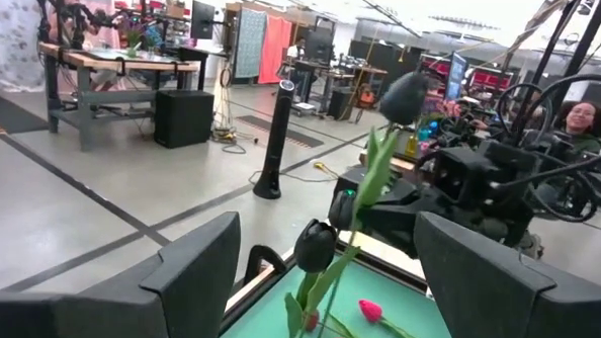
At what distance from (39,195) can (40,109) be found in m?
2.20

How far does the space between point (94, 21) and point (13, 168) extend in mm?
1544

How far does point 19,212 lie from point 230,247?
9.032 ft

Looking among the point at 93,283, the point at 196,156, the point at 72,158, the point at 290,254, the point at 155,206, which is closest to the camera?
the point at 290,254

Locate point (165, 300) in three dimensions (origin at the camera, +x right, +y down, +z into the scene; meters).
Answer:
(-0.024, 0.023, 0.057)

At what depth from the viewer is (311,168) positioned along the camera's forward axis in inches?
150.47

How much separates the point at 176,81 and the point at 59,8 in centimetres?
120.6

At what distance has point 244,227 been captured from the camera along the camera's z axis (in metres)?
2.47

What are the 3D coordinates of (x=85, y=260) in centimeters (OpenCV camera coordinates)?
(-122.5, 52.2, 184.8)

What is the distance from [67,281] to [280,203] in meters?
1.63

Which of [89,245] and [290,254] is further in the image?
[89,245]

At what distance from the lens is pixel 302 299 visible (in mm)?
325

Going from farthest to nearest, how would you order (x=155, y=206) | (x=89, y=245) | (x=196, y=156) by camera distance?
(x=196, y=156) → (x=155, y=206) → (x=89, y=245)

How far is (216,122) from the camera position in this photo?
168.46 inches

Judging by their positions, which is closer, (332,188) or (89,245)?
(89,245)

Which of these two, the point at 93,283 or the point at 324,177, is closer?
the point at 93,283

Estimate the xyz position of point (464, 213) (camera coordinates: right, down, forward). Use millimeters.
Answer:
(165, 44, 327)

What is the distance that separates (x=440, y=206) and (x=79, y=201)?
8.840ft

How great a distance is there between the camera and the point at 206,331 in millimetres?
77

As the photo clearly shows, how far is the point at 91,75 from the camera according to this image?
304.8cm

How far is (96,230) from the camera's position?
6.919 feet

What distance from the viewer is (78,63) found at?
2.80 m

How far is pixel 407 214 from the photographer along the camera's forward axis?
12.16 inches
